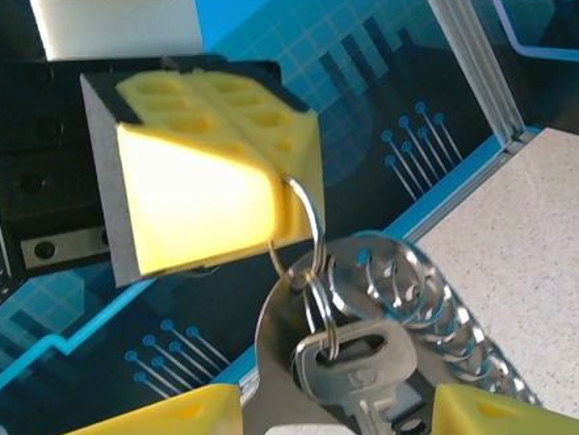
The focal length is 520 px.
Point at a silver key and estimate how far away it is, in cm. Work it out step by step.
Location: (360, 384)
Edges: (345, 409), (414, 347)
Size in pixels = sqrt((414 - 345)^2 + (409 - 347)^2) = 93 px
Physical size: about 2.0 cm
Depth = focal length * physical size / size in pixels = 520 * 2.0 / 93 = 11.2 cm
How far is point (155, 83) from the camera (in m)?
0.134
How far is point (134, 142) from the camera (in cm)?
10.6
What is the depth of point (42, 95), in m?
0.145
